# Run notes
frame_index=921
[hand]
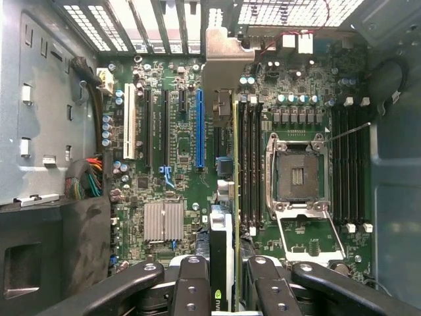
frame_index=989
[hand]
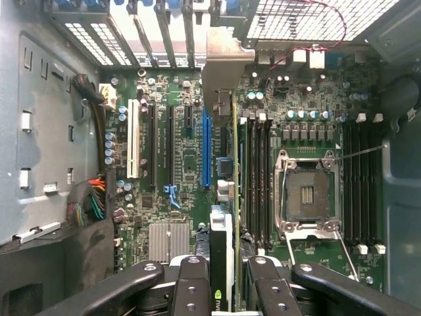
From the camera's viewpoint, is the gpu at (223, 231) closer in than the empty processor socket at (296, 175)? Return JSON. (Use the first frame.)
{"result": true}

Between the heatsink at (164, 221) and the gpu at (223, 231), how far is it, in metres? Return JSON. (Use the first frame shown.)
{"result_m": 0.190}

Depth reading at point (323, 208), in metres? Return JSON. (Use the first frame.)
{"result_m": 0.304}

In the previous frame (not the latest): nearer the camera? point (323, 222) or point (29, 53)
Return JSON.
{"result": "point (29, 53)"}

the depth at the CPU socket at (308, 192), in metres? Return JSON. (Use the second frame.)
{"result_m": 0.298}

